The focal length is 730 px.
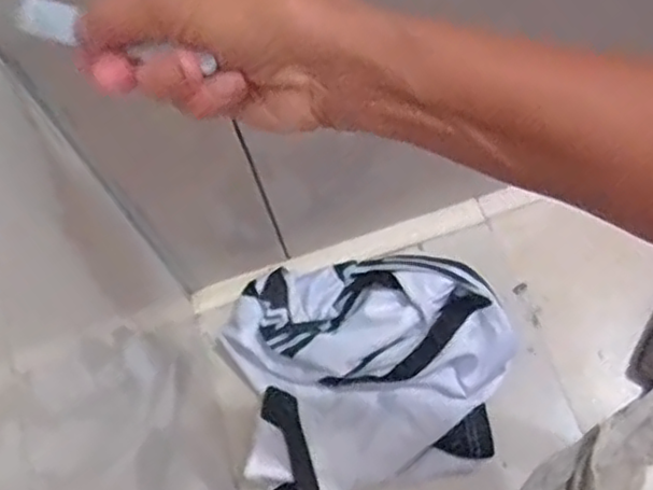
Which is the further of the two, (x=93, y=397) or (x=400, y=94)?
(x=93, y=397)

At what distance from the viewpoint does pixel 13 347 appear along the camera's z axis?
60.4 cm

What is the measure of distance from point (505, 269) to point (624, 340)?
0.122m

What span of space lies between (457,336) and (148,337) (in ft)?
0.880

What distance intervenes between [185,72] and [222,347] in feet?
1.404

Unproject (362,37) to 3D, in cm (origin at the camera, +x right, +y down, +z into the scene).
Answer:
(1.2, -7.3, 25.4)

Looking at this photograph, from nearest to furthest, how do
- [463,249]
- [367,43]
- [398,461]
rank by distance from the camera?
[367,43] → [398,461] → [463,249]

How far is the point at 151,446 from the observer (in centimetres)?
62.0

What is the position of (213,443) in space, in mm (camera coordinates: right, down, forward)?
(-96, 169, 640)

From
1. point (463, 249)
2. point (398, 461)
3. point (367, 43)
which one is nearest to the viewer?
point (367, 43)

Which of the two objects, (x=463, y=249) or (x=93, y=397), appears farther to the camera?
(x=463, y=249)

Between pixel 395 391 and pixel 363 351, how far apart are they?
43mm

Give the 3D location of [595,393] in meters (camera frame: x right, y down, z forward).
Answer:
(0.241, 0.133, 0.650)

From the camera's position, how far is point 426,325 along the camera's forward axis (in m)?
0.616

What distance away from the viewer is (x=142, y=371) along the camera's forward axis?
2.107 ft

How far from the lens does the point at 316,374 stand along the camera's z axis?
0.630 metres

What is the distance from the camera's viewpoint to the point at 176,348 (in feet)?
2.165

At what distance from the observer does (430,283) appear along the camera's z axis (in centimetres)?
61.1

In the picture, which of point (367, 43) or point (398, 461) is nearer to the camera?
point (367, 43)

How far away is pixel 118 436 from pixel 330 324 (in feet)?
0.636

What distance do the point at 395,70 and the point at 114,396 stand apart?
0.456m

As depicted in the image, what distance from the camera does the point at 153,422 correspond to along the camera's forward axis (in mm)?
629

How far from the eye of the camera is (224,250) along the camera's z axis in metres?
0.700
